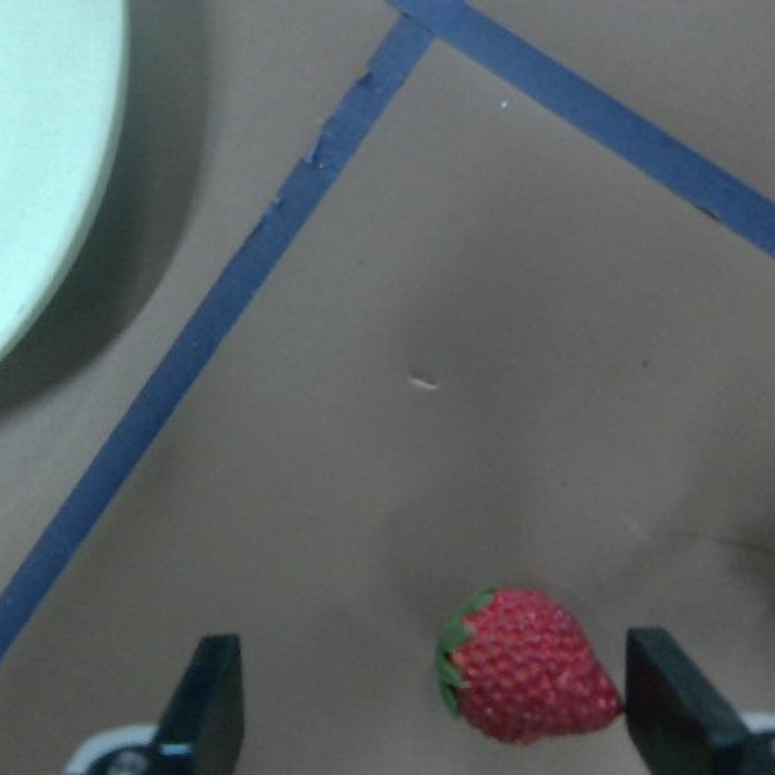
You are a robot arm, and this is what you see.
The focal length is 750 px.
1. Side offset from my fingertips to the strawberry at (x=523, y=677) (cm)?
Right: 1.8 cm
